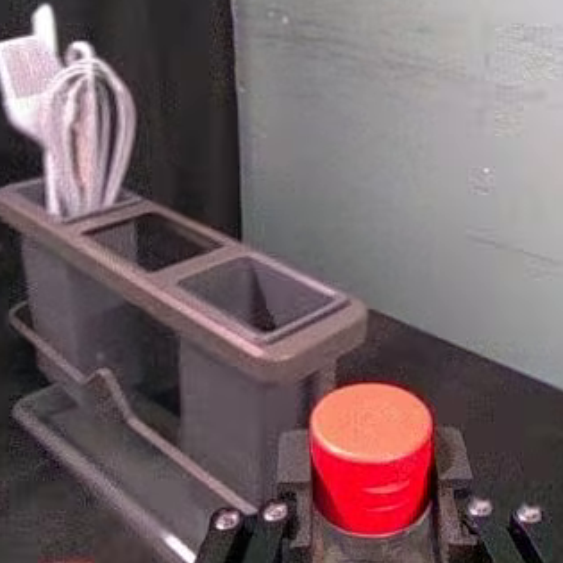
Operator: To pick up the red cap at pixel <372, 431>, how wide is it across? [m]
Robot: 0.023 m
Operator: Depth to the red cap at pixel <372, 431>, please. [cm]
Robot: 13.4 cm
